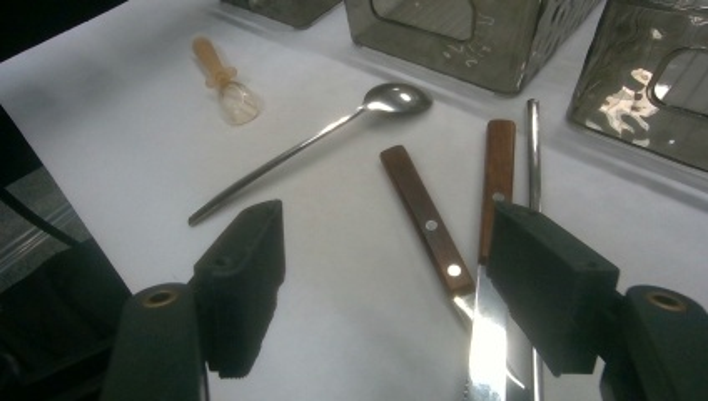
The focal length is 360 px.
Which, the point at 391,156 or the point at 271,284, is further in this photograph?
the point at 391,156

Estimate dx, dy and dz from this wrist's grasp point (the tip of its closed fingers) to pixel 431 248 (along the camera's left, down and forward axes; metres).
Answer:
(-0.029, 0.017, 0.065)

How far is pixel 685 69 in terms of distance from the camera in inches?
6.38

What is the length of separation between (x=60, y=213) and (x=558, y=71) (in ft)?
4.675

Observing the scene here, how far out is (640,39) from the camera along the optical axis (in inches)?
6.51

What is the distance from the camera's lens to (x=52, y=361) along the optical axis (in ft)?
0.779

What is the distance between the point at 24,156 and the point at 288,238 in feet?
4.416

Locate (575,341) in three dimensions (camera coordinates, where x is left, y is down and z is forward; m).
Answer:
(-0.043, 0.027, 0.070)

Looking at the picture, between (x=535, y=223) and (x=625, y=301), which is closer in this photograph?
(x=625, y=301)

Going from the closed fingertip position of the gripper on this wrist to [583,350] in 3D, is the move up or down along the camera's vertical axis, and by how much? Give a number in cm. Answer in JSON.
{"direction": "down", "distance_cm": 2.3}

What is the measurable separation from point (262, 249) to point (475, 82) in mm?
219

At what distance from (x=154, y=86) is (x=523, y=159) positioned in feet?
1.025

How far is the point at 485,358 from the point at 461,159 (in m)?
0.115

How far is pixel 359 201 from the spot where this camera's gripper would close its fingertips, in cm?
10.1

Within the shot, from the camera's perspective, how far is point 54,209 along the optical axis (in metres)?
1.173

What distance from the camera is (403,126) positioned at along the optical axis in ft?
0.799

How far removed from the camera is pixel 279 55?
322 millimetres

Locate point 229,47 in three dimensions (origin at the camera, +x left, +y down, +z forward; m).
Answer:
(0.118, -0.145, 0.344)

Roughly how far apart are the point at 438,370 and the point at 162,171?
0.727 feet

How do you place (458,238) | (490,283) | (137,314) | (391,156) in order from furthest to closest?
(391,156) > (458,238) > (490,283) > (137,314)

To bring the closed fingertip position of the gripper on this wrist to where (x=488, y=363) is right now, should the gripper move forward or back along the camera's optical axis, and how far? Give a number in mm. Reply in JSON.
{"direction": "forward", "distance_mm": 33}

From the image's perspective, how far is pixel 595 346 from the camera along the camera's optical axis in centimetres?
7.0

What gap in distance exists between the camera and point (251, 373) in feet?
0.544

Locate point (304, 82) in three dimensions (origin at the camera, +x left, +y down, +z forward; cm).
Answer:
(3.9, -9.5, 29.1)

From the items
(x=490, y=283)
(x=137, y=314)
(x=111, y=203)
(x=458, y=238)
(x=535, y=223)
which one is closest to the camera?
(x=137, y=314)

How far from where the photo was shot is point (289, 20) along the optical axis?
0.340m

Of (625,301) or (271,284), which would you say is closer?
(625,301)
